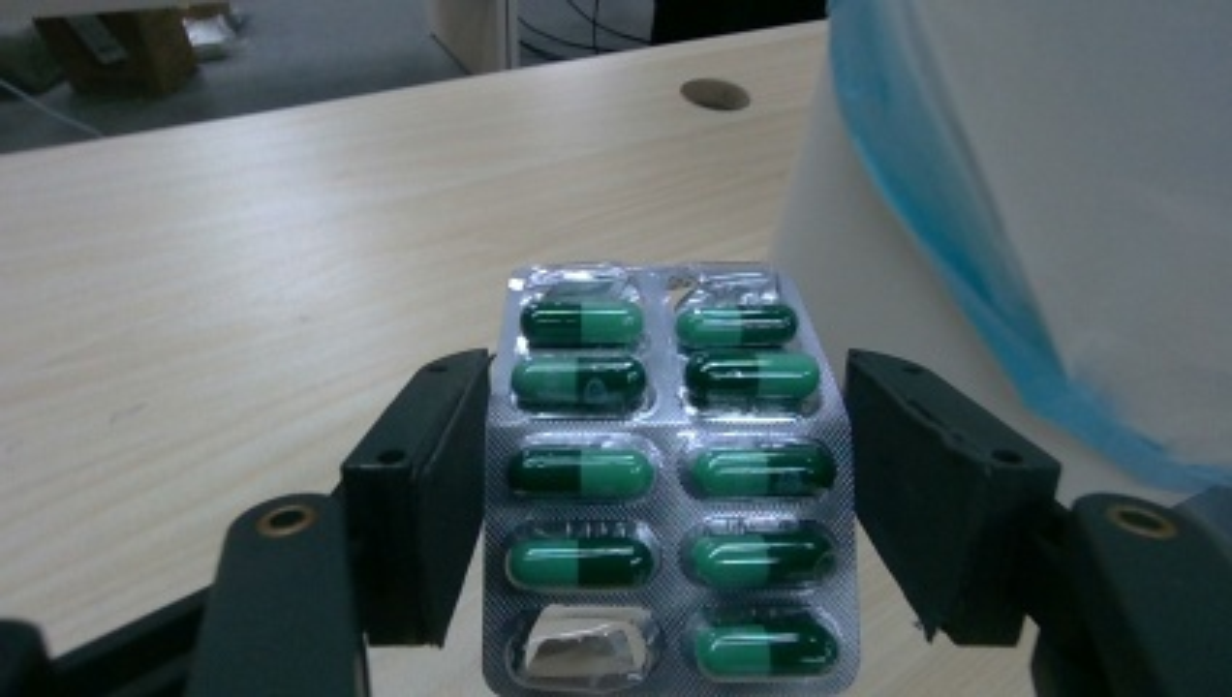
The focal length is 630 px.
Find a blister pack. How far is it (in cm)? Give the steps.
Pixel: (669, 489)
Edge pixels: (486, 480), (852, 480)
Size in the image = 852 - 486 = 366 px
Physical size ≈ 5.1 cm
Distance = focal length * physical size / size in the image = 630 * 5.1 / 366 = 8.8 cm
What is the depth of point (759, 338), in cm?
9.9
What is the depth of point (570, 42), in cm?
187.2
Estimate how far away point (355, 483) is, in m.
0.067
